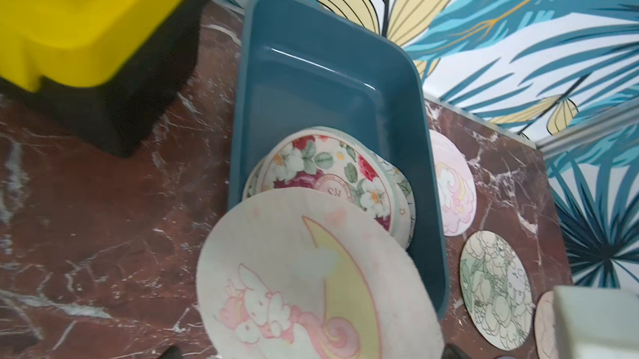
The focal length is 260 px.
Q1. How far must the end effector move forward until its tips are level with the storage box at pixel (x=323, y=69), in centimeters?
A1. 36.5 centimetres.

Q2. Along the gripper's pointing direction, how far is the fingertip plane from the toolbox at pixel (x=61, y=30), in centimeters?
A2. 7.7 centimetres.

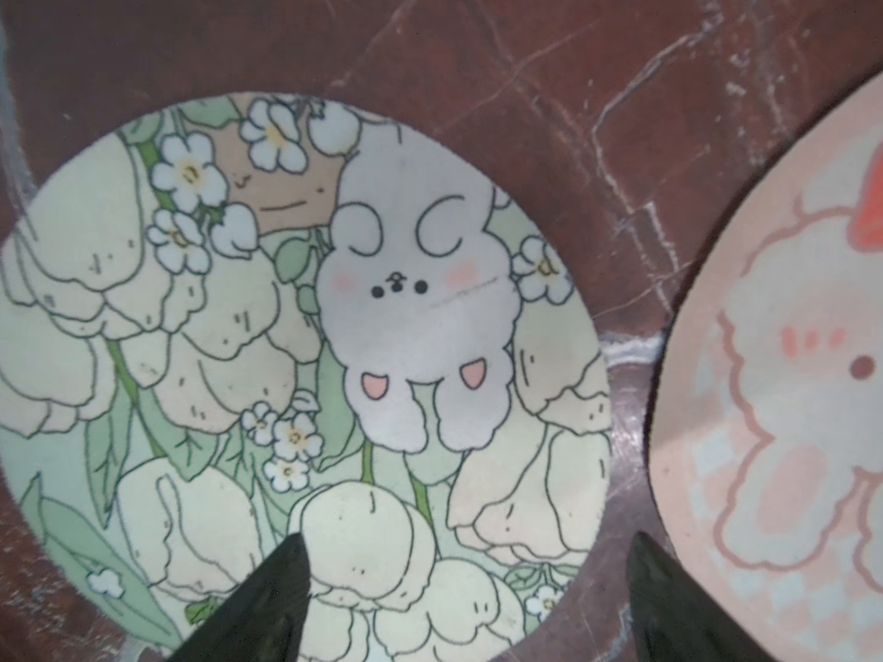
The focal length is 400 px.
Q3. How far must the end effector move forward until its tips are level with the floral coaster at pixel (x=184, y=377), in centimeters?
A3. 3.1 centimetres.

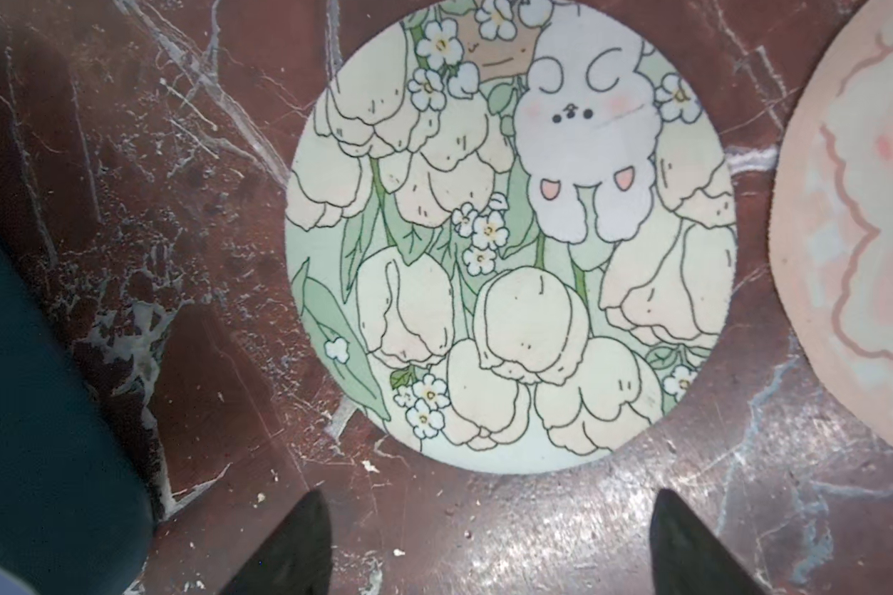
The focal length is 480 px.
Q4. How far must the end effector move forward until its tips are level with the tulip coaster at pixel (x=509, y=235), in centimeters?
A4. 10.8 centimetres.

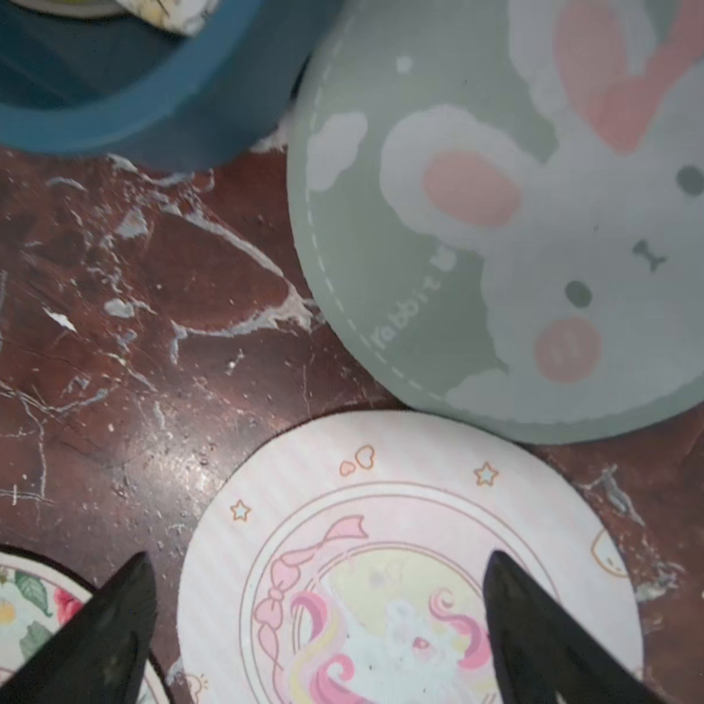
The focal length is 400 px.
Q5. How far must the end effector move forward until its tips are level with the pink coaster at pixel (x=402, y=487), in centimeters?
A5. 5.1 centimetres.

